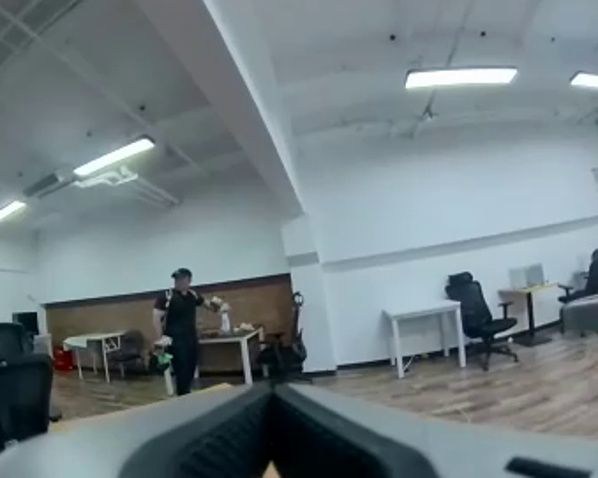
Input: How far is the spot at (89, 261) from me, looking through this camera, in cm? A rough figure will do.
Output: Approximately 392 cm
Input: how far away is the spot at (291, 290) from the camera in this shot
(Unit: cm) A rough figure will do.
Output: Approximately 363 cm
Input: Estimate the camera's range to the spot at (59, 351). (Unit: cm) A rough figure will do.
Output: Approximately 359 cm
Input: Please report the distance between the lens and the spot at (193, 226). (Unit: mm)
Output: Approximately 3836 mm
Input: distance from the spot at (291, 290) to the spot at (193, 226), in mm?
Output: Approximately 1769 mm
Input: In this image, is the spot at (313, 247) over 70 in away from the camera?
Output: Yep
